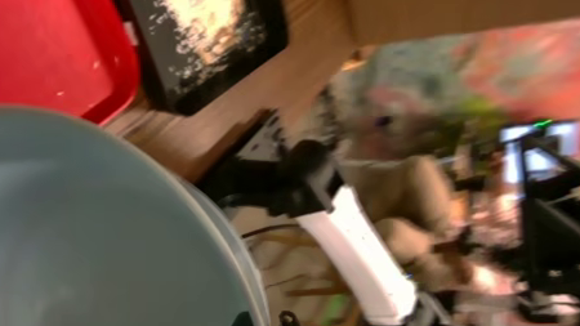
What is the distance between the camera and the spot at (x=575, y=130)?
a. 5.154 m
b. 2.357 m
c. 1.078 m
b
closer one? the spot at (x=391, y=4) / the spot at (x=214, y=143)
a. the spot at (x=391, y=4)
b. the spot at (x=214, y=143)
b
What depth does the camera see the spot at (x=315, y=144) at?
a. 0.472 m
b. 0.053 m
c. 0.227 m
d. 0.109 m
a
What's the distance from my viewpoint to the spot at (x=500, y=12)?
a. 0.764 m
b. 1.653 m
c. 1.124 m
a
